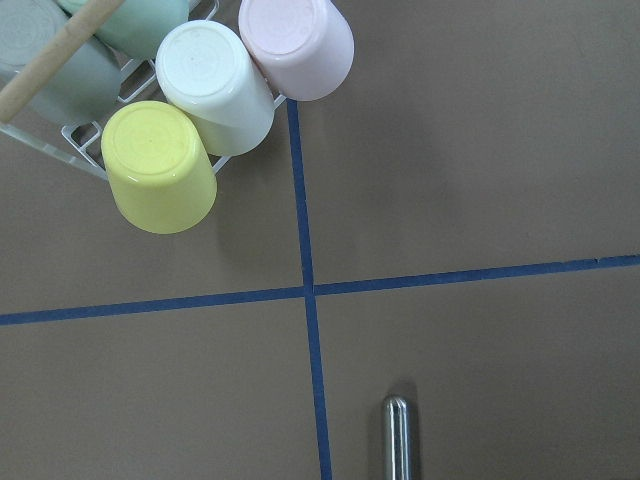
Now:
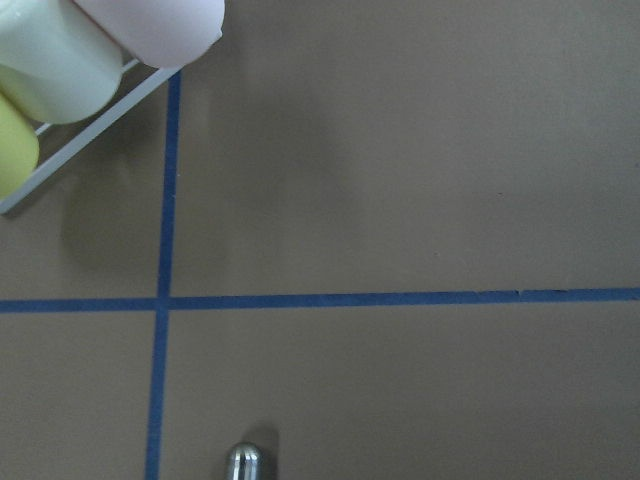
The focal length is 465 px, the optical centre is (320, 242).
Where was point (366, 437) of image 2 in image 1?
[483, 382]
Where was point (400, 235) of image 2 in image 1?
[497, 218]
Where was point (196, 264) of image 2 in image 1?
[331, 256]
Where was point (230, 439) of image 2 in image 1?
[379, 392]
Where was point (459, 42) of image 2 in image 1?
[534, 44]
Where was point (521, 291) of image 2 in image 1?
[599, 259]
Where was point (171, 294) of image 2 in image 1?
[315, 283]
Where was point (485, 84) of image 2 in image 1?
[559, 80]
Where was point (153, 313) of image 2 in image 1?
[303, 299]
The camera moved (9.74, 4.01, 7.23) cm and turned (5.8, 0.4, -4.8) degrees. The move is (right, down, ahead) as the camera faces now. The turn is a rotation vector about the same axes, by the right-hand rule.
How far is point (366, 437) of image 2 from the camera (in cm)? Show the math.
Same point in image 1: (483, 382)
Lens distortion: small
Corrected for the turn = (483, 382) rotated by (-5.8, -0.4, 4.8) degrees = (471, 448)
Shift in x = 471 − 366 = 105 px
Pixels from centre = 471 − 320 = 151 px
Depth = (focal length × move right − pixels from centre × move ahead) ÷ shift = (465 × 9.74 − 151 × 7.23) ÷ 105 = (4529.1 − 1091.73) ÷ 105 = 3437.37 ÷ 105 = 32.7 cm
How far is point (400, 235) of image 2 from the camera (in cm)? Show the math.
Same point in image 1: (497, 218)
Lens distortion: small
Corrected for the turn = (497, 218) rotated by (-5.8, -0.4, 4.8) degrees = (493, 280)
Shift in x = 493 − 400 = 93 px
Pixels from centre = 493 − 320 = 173 px
Depth = (focal length × move right − pixels from centre × move ahead) ÷ shift = (465 × 9.74 − 173 × 7.23) ÷ 93 = (4529.1 − 1250.79) ÷ 93 = 3278.31 ÷ 93 = 35.3 cm
